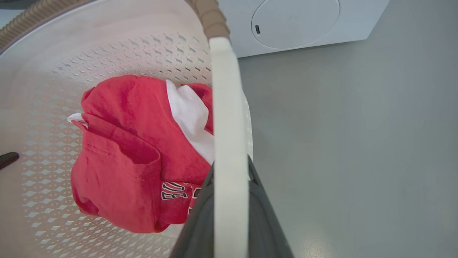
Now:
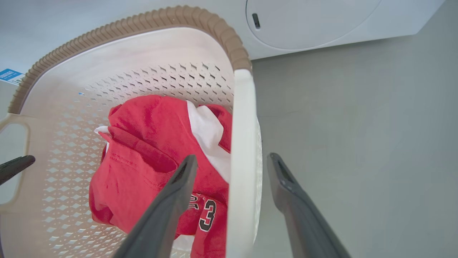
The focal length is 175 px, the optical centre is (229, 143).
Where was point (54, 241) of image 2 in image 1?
[41, 236]
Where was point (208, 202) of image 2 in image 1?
[196, 191]
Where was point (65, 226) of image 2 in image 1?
[51, 219]
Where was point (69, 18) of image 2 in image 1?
out of view
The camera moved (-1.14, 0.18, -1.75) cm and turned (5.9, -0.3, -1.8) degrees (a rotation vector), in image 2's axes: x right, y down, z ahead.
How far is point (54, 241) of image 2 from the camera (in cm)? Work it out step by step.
In image 1: (41, 236)
Lens distortion: too large to triangulate
Depth ≈ 21.1 cm
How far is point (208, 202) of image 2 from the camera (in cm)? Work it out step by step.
In image 1: (196, 191)
Lens distortion: small
Corrected for the turn = (196, 191) rotated by (-5.9, 0.3, 1.8) degrees = (194, 210)
Disparity in x = 194 - 208 = -14 px
Pixels from centre = 194 - 229 = -35 px
Depth = (focal length · move right - pixels from centre · move ahead) / disparity = (175 · (-1.14) - (-35) · (-1.75)) / (-14) = (-199.5 - 61.25) / (-14) = -260.75 / (-14) = 18.6 cm
